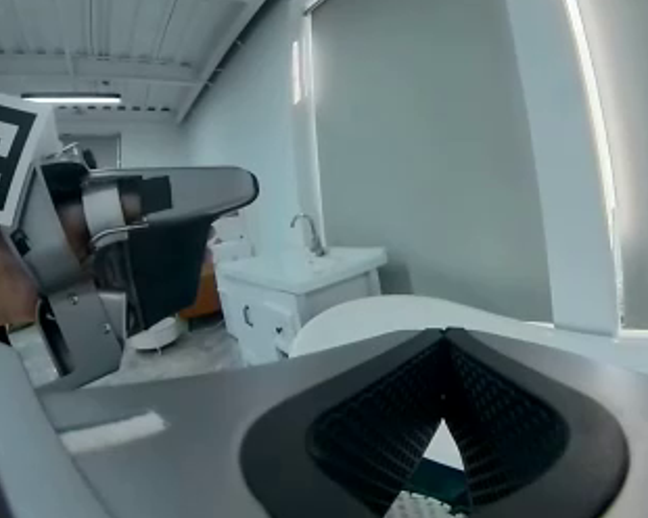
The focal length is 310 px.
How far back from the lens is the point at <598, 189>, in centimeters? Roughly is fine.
67 cm.
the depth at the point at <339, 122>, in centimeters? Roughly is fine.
186 cm.
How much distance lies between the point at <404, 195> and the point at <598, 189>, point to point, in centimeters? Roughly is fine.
97 cm.
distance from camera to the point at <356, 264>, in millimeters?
1496 mm.
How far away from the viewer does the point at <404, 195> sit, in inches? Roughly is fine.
61 in.
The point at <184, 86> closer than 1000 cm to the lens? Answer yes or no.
Yes.
